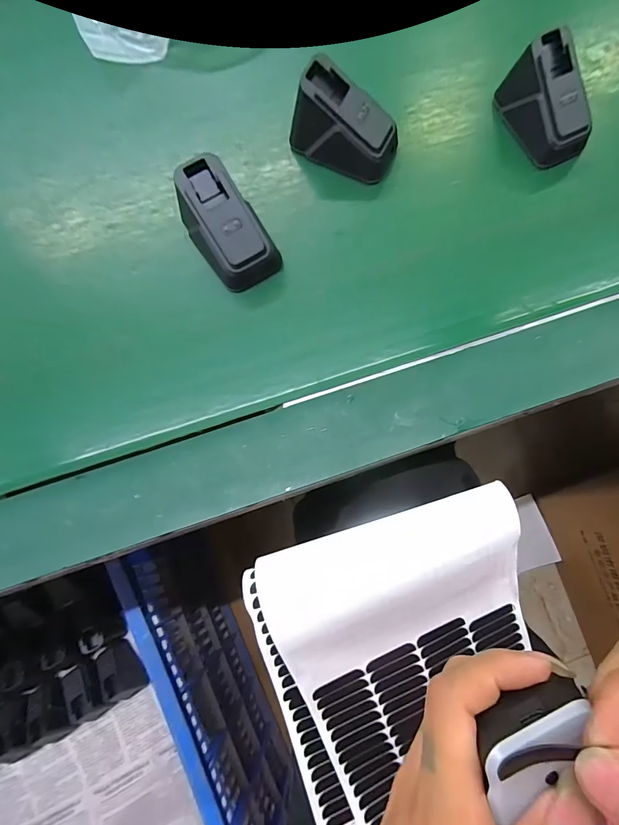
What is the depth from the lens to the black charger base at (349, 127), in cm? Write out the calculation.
Edges: (296, 99), (398, 142)
True size across the line of sight ≈ 7.3 cm
Apparent size = √((398 - 296)² + (142 - 99)²) = 111 px
Focal length ≈ 400 px
Distance from the camera = focal length · true size / apparent size = 400 · 7.3 / 111 = 26.3 cm
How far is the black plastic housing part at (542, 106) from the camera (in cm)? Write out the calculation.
Edges: (535, 38), (567, 161)
True size across the line of sight ≈ 8.6 cm
Apparent size = √((567 - 535)² + (161 - 38)²) = 127 px
Distance from the camera = focal length · true size / apparent size = 400 · 8.6 / 127 = 27.1 cm
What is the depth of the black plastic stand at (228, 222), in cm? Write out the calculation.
Edges: (184, 163), (258, 283)
True size across the line of sight ≈ 8.8 cm
Apparent size = √((258 - 184)² + (283 - 163)²) = 141 px
Distance from the camera = focal length · true size / apparent size = 400 · 8.8 / 141 = 25.0 cm
